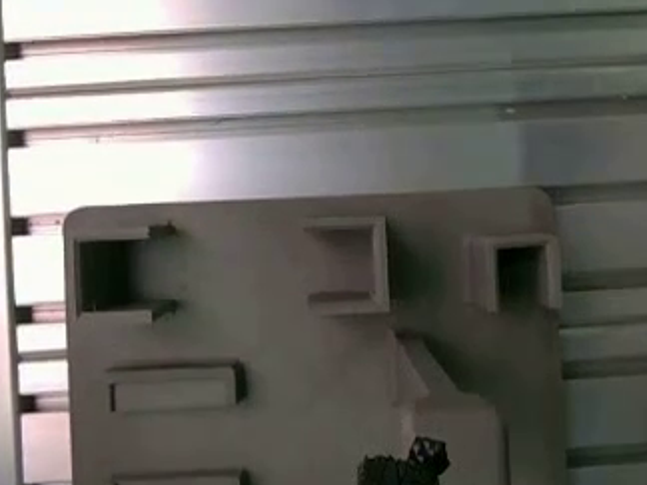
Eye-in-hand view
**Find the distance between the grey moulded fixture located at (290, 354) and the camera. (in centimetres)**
approximately 35.2 centimetres

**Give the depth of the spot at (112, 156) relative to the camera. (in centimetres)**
approximately 35.6 centimetres

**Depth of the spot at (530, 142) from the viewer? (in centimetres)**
approximately 35.3 centimetres

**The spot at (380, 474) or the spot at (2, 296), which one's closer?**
the spot at (380, 474)

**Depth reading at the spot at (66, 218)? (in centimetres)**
approximately 35.2 centimetres

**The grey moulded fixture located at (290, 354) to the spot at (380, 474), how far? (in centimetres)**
approximately 19.7 centimetres

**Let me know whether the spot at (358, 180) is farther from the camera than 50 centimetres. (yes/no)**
no

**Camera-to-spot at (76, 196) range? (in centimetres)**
approximately 35.7 centimetres

